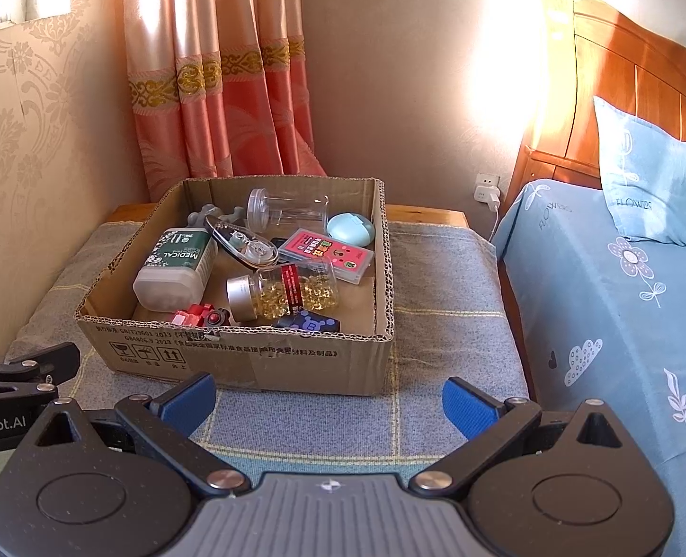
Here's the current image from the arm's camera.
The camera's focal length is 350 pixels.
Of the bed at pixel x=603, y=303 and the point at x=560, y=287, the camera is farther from the point at x=560, y=287.
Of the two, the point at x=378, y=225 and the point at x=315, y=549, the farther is the point at x=378, y=225.
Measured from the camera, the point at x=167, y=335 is 22.7 centimeters away.
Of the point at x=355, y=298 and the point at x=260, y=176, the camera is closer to the point at x=355, y=298.
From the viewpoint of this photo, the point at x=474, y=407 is 10.5 centimeters away.
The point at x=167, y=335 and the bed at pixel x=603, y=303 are 70.2 centimeters apart.
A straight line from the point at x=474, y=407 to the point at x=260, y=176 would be 37.7 centimeters long.
